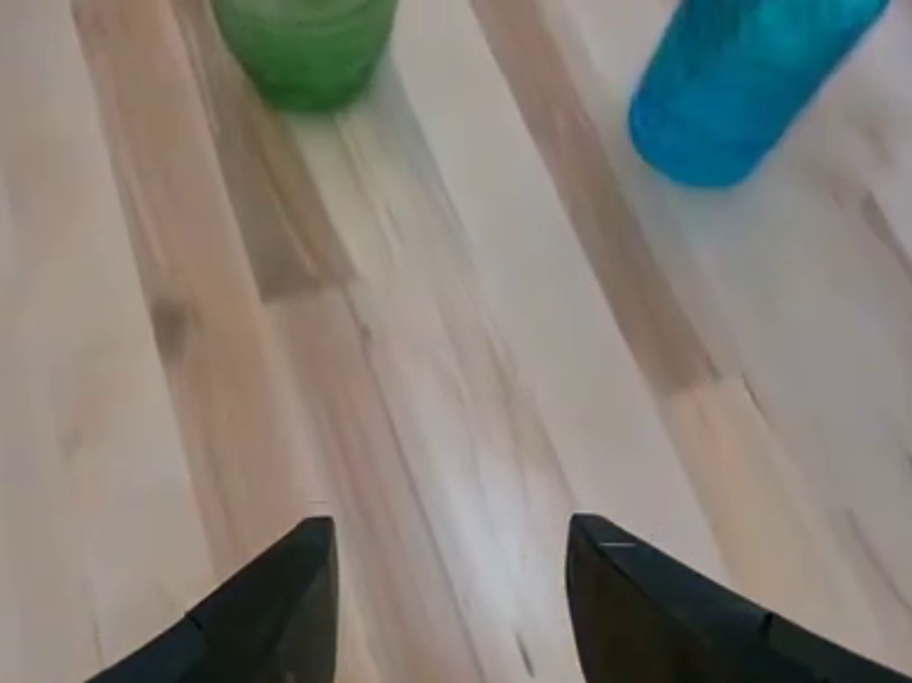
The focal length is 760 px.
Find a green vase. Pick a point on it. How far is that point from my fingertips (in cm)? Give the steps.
Where the fingertips would meet: pixel (456, 553), depth ≈ 10.9 cm
Green vase: pixel (306, 45), depth ≈ 27.9 cm
Forward = object depth − fingertip depth = 27.9 − 10.9 = 17.0 cm
Right of the fingertips ≈ -3.9 cm
Down from the fingertips ≈ -16.0 cm
Distance = √(forward² + right² + down²) = √(17.0² + (-3.9)² + (-16.0)²) = 23.7 cm
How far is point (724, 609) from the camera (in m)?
0.07
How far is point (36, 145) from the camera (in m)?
0.32
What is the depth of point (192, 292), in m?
0.30
